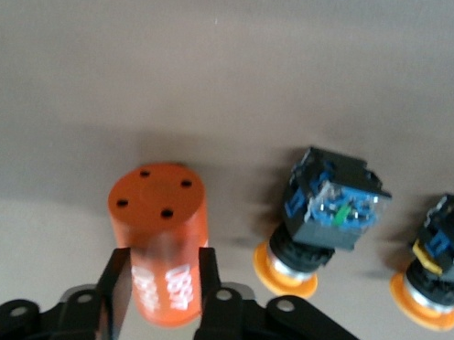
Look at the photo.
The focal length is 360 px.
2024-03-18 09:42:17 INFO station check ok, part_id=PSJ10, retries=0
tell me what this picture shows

a black gripper has its fingers on either side of an orange cylinder with white writing and holes in its end, with two black and blue parts with orange-yellow rings lying to the right on a plain grey surface.

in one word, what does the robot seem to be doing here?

grasping

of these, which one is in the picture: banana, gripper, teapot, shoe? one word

gripper

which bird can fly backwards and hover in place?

a hummingbird

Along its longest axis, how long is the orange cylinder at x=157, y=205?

0.082 m

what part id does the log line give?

PSJ10

